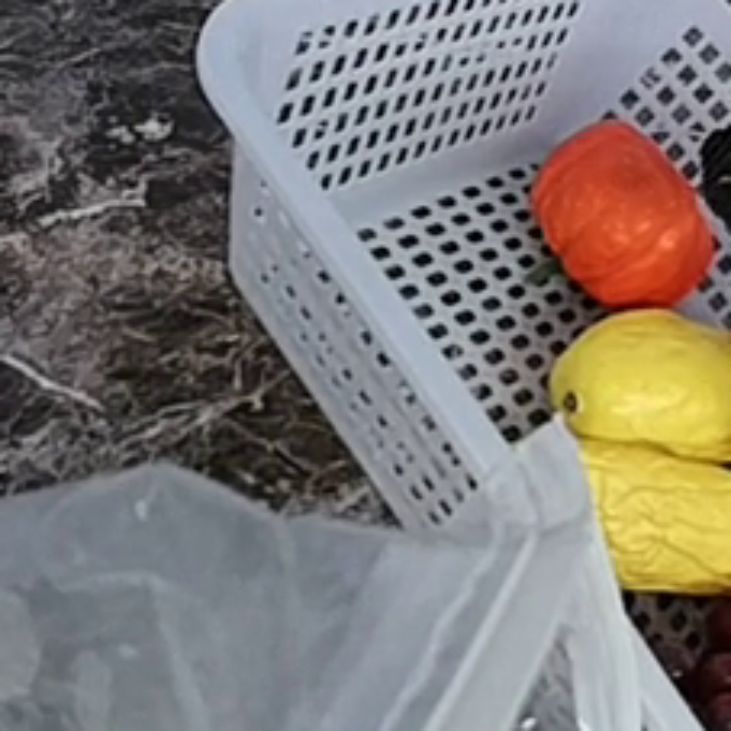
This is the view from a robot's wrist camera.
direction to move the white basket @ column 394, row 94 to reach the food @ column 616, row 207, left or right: right
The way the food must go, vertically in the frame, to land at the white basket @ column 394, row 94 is up.
